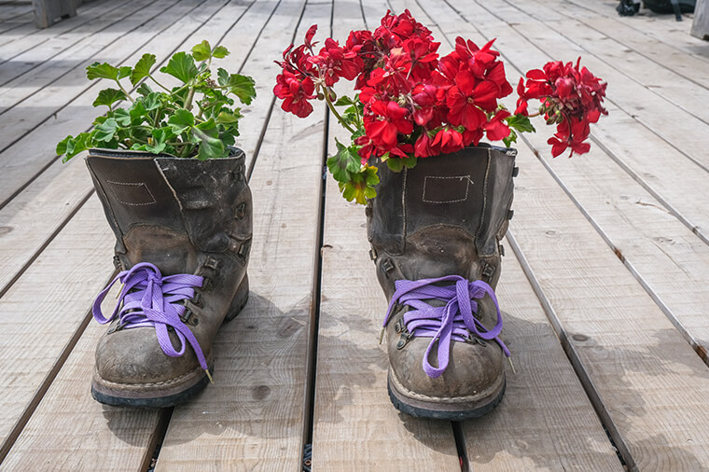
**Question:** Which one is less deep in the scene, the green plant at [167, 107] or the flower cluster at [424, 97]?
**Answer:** flower cluster

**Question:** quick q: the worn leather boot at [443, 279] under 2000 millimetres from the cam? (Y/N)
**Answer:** Y

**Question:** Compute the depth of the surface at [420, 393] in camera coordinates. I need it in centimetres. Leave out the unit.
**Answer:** 98.1

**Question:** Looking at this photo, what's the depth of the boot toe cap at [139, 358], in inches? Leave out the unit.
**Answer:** 39.3

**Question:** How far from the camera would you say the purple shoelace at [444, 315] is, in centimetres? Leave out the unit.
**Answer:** 102.5

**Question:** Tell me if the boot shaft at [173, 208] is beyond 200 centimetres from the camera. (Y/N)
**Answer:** N

